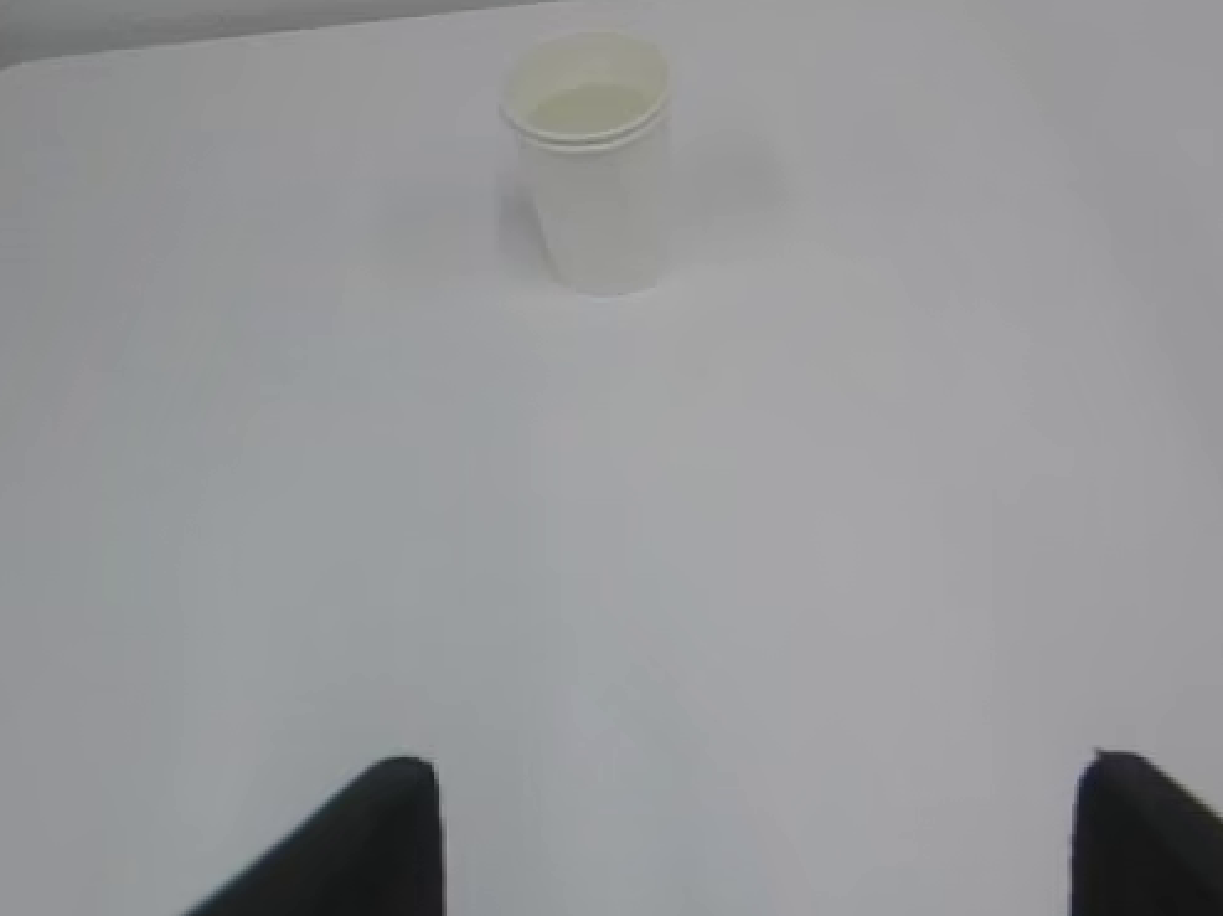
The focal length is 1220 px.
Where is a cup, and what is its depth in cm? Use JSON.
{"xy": [584, 105], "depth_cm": 50.1}
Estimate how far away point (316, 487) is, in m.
0.47
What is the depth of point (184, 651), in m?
0.42
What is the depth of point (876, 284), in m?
0.53
